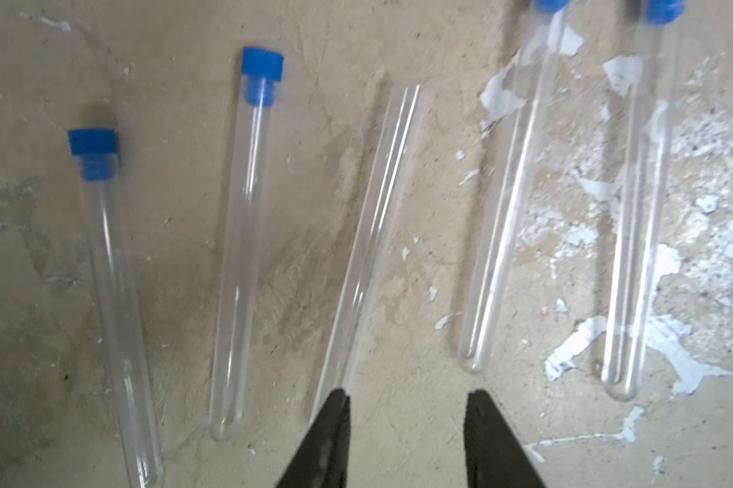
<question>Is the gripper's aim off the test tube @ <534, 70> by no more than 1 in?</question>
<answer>No</answer>
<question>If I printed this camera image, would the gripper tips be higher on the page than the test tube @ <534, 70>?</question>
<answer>No.</answer>
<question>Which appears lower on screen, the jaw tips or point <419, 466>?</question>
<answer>Point <419, 466> is lower in the photo.</answer>
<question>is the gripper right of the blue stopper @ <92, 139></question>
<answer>Yes</answer>
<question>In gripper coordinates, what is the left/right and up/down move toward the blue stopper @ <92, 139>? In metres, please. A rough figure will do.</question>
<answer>The gripper should go 0.13 m left and 0.03 m up.</answer>
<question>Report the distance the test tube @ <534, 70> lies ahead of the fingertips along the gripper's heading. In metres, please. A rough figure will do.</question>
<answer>About 0.10 m.</answer>
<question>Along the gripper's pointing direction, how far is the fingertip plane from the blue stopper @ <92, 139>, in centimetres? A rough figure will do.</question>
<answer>That'd be 9 cm.</answer>
